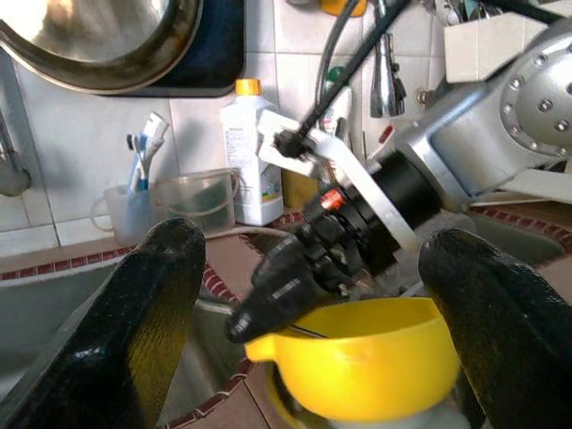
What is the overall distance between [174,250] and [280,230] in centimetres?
53.3

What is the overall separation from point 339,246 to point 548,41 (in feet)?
0.45

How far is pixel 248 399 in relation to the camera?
0.819ft

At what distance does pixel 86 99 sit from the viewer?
52.4 cm

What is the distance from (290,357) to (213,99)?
1.701ft

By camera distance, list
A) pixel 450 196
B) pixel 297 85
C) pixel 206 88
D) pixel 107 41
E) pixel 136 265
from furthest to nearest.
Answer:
pixel 297 85 → pixel 206 88 → pixel 107 41 → pixel 450 196 → pixel 136 265

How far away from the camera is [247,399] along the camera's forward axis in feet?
0.82

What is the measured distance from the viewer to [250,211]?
59.2 centimetres

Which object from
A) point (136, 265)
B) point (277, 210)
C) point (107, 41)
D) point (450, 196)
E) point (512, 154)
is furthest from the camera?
point (277, 210)

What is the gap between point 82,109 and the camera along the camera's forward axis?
524mm

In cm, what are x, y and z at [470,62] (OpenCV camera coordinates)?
(32.7, -26.8, 63.3)

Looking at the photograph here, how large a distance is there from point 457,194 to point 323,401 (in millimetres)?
130

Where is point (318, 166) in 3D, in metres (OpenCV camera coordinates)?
(0.018, -0.026, 0.205)

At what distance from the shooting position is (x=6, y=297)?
45.7 cm

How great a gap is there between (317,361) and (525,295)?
0.436 ft

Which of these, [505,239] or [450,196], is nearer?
[450,196]

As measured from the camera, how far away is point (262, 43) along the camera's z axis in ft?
2.09

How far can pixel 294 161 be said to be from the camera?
0.20m

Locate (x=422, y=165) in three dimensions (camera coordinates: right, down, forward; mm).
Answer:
(73, -25, 194)

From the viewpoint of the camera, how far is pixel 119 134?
55.5cm

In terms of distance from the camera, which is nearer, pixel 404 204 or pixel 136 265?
pixel 136 265

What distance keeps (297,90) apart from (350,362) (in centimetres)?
59.9

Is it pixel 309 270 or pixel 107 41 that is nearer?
pixel 309 270
